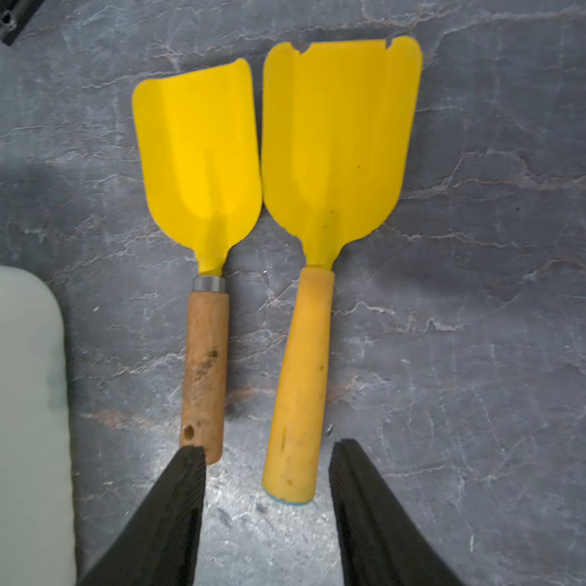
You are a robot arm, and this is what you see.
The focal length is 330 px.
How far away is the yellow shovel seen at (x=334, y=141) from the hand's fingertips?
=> about 0.135 meters
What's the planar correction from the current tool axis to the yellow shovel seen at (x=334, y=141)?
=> 0.030 meters to the right; 0.075 meters up
